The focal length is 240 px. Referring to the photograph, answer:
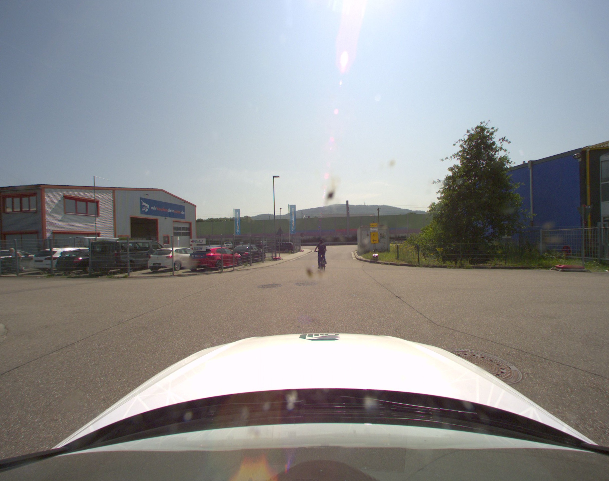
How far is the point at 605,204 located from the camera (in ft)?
43.2

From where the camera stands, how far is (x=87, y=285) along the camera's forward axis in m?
10.7

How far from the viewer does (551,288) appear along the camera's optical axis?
6.88 meters

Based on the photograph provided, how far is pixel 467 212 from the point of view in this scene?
55.8ft

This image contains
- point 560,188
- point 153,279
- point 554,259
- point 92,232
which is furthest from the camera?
point 92,232

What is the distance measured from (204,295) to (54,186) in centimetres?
2533

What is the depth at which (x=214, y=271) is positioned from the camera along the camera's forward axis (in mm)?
13924

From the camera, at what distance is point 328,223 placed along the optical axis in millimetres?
60899

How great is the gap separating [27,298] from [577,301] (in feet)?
51.4

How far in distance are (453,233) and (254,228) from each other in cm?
5357

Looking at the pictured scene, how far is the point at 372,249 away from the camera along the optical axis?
25.0 meters

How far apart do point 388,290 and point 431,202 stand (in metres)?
16.0

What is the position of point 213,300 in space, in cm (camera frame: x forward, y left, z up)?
(652, 238, -157)

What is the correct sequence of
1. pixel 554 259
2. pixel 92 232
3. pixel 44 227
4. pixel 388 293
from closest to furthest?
1. pixel 388 293
2. pixel 554 259
3. pixel 44 227
4. pixel 92 232

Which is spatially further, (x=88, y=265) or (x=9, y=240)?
(x=9, y=240)

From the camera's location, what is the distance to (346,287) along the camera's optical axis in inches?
302

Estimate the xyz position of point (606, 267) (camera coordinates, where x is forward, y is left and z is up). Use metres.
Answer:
(10.77, -14.35, -1.28)

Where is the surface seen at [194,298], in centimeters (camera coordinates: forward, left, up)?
(677, 298, -158)

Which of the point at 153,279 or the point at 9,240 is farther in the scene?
the point at 9,240

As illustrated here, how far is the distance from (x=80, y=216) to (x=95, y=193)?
2.89 m

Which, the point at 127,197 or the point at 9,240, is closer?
the point at 9,240

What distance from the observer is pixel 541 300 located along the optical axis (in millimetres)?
5665

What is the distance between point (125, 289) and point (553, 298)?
13314 millimetres
